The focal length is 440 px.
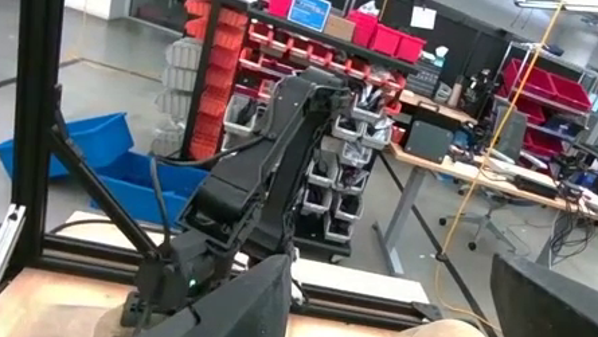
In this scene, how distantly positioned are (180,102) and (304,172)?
235.4 cm

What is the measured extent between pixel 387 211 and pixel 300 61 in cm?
172.0

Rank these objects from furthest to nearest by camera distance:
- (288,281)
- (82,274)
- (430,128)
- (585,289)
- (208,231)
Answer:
(430,128)
(82,274)
(208,231)
(288,281)
(585,289)

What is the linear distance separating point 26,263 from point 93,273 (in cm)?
9.6

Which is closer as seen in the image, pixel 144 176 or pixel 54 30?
pixel 54 30

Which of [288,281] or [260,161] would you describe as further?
[260,161]

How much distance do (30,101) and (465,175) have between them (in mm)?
2153

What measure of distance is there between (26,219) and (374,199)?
125.19 inches

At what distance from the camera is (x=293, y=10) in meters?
2.11

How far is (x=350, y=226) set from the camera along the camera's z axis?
2.57 metres

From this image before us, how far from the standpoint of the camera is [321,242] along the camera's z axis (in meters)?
2.54

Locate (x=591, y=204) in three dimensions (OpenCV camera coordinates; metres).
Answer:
(1.936, 0.236, 2.653)

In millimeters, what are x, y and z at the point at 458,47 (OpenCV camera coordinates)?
(1726, -1301, 4591)

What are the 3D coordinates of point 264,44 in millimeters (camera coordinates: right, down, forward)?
(-167, -615, 2248)

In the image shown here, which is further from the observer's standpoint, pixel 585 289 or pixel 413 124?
pixel 413 124

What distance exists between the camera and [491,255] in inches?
130.60

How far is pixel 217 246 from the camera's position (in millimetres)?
507

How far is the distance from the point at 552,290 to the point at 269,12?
2.29 metres

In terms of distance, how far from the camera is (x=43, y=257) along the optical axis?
0.73 m

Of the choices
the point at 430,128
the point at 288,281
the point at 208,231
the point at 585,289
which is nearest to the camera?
the point at 585,289

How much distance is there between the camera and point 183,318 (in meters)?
0.07

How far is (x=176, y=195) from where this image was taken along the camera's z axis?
2482 millimetres

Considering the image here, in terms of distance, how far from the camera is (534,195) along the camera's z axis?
8.190ft
